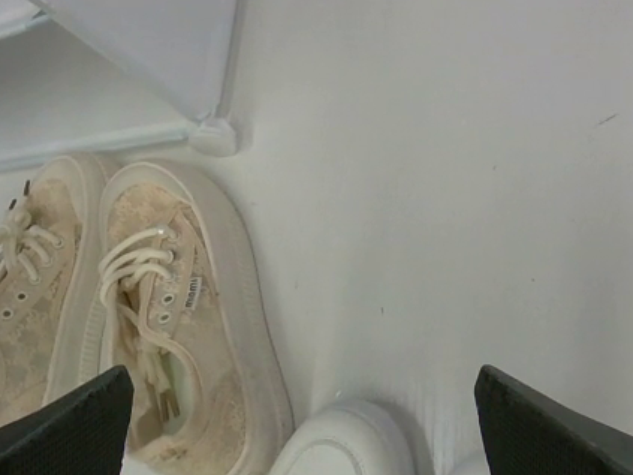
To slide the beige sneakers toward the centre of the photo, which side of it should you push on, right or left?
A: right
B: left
B: left
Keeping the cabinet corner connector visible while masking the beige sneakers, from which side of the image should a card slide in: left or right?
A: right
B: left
B: left
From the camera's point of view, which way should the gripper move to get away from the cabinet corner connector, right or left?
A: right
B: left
A: right
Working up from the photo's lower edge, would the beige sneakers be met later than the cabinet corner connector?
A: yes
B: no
B: no
